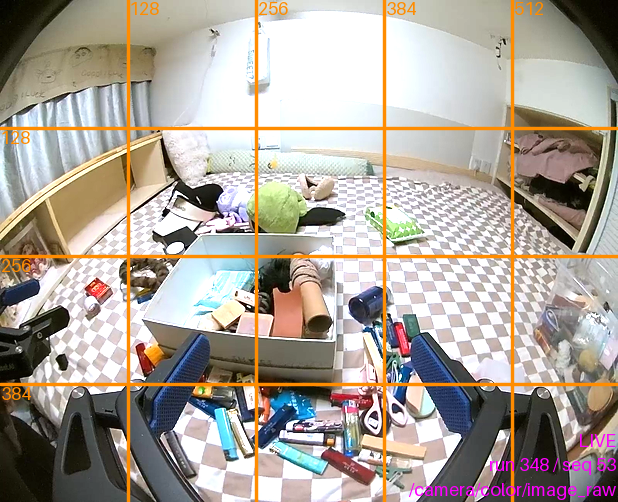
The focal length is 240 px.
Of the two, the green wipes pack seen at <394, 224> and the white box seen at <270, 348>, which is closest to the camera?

The white box.

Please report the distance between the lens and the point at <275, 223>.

637 millimetres.

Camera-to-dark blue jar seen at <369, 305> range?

440 millimetres.

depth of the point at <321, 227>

749 millimetres.

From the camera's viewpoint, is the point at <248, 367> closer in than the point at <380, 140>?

Yep.

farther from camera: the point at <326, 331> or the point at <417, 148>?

The point at <417, 148>.

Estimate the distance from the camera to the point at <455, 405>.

65 millimetres.

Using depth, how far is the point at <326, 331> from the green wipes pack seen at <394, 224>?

433 millimetres.

